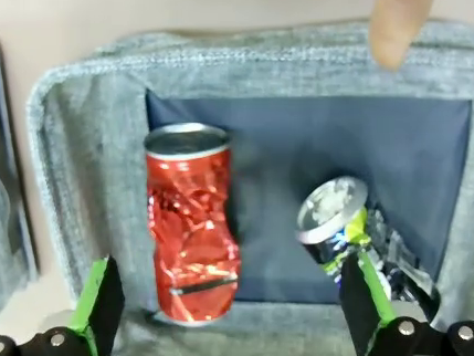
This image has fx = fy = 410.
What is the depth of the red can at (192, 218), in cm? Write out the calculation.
Real span ≈ 13.0 cm
Endpoints: (183, 124), (202, 322)
Apparent span = √((202 − 183)² + (322 − 124)²) = 199 px
Depth = focal length × real span / apparent span = 410 × 13.0 / 199 = 26.8 cm
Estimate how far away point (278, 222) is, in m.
0.266
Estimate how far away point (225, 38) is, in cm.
23.7
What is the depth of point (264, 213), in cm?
26.6
